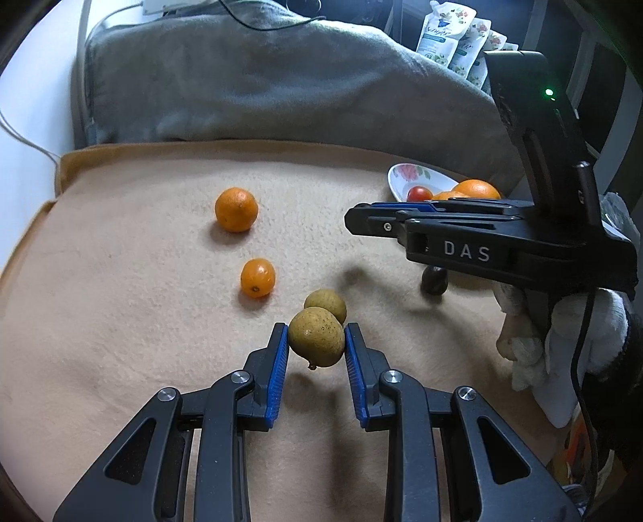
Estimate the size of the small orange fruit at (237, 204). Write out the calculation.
Physical size ~ 3.5 cm
Opposite edges: (225, 230), (245, 190)
Apparent size = sqrt((245 - 225)**2 + (230 - 190)**2) = 45 px
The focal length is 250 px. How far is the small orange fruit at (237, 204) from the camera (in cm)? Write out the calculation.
Distance from the camera = focal length * physical size / apparent size = 250 * 3.5 / 45 = 19.4 cm
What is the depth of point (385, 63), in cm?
21.9
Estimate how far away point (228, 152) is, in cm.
26.7
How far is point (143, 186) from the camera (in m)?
0.207
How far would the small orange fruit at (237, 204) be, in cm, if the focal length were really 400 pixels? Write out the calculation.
Distance from the camera = focal length * physical size / apparent size = 400 * 3.5 / 45 = 31.1 cm
